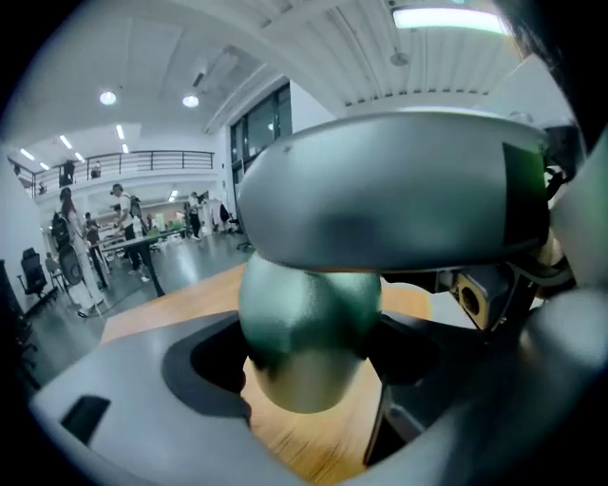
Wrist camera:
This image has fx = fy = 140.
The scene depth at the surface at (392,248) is 36 millimeters.
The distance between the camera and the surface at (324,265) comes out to 39 millimeters.
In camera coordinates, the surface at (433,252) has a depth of 33 millimeters.
